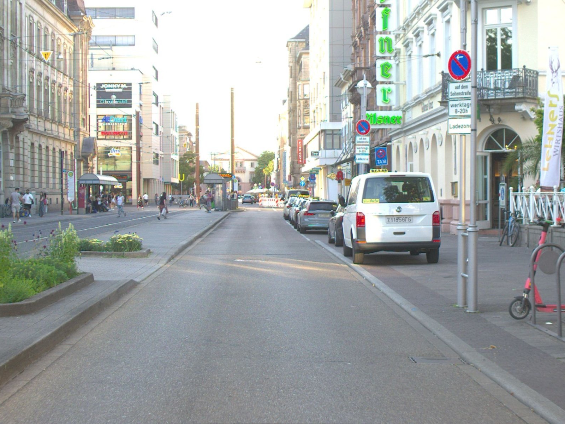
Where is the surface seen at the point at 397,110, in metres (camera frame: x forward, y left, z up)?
(56.36, -5.36, 4.68)

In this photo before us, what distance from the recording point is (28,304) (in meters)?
13.6

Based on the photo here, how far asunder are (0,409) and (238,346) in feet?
13.2

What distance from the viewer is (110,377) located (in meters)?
9.90

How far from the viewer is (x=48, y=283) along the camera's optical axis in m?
15.6

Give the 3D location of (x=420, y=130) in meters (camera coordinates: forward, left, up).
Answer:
(55.03, -6.28, 3.69)

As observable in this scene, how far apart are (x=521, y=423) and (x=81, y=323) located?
20.4 ft

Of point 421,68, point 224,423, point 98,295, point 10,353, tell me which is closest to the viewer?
point 224,423

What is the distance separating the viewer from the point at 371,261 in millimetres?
26260

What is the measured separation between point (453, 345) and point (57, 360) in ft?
13.8

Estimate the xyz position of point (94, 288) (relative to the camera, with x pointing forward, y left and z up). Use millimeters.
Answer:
(16981, 2643, -1061)

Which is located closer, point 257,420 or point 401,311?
point 257,420

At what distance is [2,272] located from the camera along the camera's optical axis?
14886mm

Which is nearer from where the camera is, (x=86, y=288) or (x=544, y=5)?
(x=86, y=288)

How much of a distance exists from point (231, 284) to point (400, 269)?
4917mm

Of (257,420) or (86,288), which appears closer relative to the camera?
(257,420)

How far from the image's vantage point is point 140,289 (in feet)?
62.3

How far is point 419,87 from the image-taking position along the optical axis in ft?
181

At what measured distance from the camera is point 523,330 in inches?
531

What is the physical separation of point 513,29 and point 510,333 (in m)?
29.2

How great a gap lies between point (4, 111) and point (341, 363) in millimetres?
65491

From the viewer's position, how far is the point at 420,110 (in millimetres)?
54477

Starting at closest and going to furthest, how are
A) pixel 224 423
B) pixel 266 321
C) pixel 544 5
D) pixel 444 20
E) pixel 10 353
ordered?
pixel 224 423, pixel 10 353, pixel 266 321, pixel 544 5, pixel 444 20
